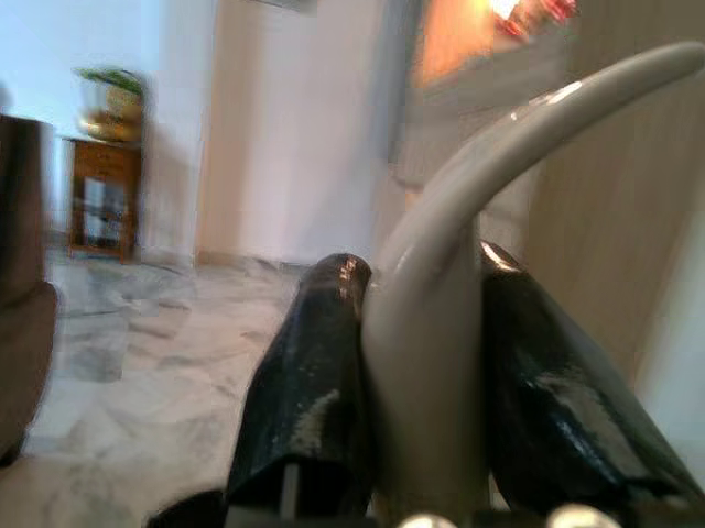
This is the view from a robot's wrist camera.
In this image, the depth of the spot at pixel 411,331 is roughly 6.3 cm.
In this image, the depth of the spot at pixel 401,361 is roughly 6.4 cm.
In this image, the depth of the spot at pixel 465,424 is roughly 6.5 cm.
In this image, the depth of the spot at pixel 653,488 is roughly 7.1 cm.
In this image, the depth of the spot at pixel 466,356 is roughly 6.5 cm.
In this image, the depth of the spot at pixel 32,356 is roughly 95.3 cm.
